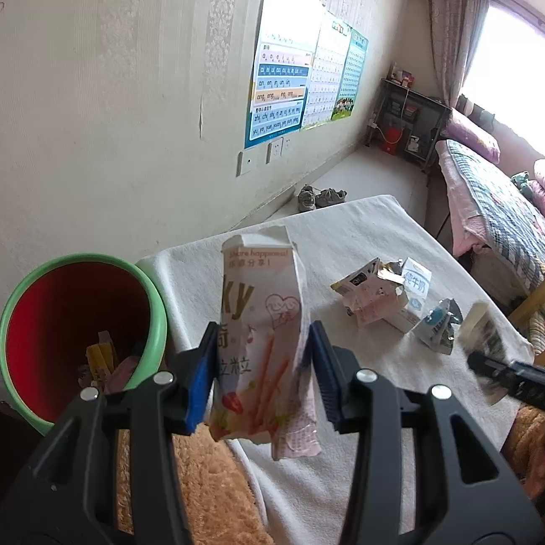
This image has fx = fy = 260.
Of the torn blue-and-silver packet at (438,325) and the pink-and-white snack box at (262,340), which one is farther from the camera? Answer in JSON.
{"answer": "torn blue-and-silver packet"}

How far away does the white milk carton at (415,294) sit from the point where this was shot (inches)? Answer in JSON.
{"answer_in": 12.4}

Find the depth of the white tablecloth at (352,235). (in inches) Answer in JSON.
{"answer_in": 17.5}

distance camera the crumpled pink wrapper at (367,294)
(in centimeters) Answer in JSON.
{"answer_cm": 29.5}

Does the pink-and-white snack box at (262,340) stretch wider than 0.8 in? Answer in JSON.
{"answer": true}

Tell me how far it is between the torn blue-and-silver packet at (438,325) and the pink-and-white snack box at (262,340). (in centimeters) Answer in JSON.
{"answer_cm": 32.1}

